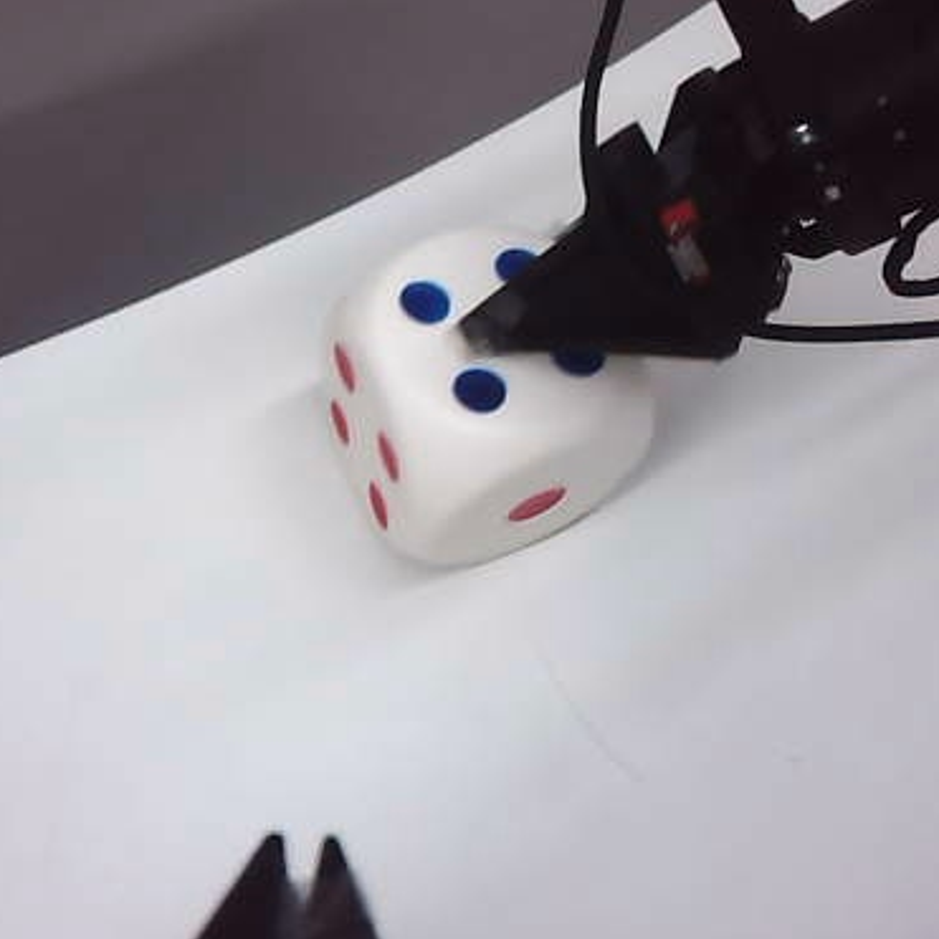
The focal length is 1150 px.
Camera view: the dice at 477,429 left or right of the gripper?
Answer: right
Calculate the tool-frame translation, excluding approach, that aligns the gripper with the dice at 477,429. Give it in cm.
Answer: right by 2.7 / down by 8.6
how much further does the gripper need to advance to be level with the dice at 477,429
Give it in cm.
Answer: 22.9
